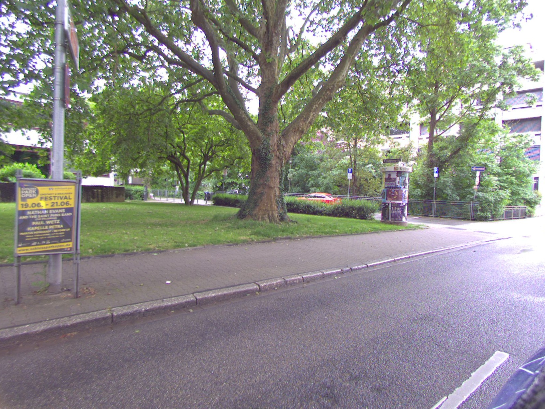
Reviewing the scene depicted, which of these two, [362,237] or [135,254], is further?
[362,237]

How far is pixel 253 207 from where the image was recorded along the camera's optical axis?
12209mm

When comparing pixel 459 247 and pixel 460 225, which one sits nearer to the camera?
pixel 459 247

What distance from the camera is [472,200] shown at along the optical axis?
23.2m

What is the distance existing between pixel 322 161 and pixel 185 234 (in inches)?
1107

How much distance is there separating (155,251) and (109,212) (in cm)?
914

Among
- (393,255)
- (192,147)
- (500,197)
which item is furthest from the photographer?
(192,147)

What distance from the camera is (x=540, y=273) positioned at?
24.3 feet

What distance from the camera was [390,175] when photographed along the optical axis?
16.7m

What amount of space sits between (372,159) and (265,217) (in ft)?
98.0

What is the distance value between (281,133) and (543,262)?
8.75m

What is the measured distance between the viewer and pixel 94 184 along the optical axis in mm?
30238

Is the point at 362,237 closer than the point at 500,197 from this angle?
Yes

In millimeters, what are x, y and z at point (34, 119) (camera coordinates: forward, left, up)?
(13616, 9899, 3397)

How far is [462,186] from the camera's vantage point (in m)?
30.7

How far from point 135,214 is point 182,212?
300 cm

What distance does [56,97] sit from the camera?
442 centimetres

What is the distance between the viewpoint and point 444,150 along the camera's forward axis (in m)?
25.9

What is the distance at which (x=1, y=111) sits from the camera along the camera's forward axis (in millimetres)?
10903

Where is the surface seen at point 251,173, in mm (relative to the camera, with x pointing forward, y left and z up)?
(12599, 812, 1098)

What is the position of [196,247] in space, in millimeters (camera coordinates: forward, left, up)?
(8190, 1872, -1008)

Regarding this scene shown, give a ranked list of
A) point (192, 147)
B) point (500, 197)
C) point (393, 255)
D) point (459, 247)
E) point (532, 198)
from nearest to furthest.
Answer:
point (393, 255)
point (459, 247)
point (500, 197)
point (192, 147)
point (532, 198)

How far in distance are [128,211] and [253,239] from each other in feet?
30.4
